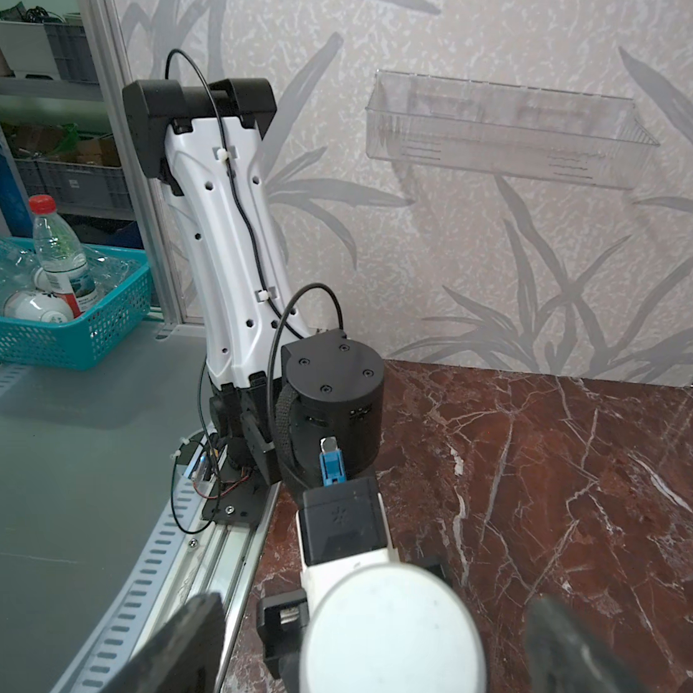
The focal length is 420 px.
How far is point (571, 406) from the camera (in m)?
0.692
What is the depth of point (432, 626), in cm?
9.1
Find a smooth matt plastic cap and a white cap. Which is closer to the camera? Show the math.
Smooth matt plastic cap: pixel (42, 204), depth ≈ 64.2 cm
White cap: pixel (391, 674), depth ≈ 8.5 cm
Comparison: 8.5 < 64.2
Answer: white cap
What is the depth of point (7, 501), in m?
0.515
